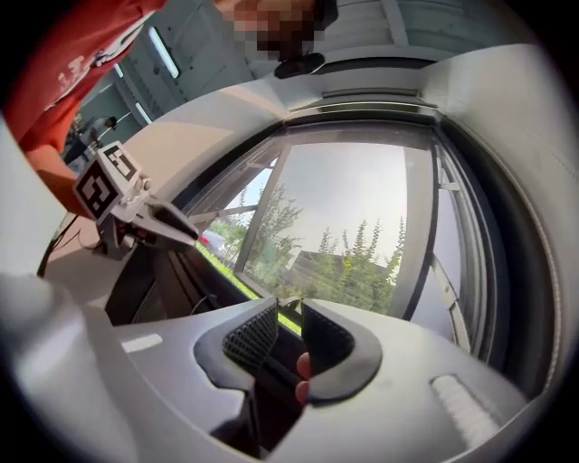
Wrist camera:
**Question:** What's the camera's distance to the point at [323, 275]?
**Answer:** Roughly 464 mm.

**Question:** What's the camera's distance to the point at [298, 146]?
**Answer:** Roughly 659 mm.

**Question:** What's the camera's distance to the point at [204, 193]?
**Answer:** Roughly 412 mm.

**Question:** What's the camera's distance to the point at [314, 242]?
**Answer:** Roughly 507 mm.

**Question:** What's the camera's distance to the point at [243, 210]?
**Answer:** Roughly 601 mm.

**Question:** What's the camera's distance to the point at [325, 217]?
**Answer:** Roughly 509 mm.

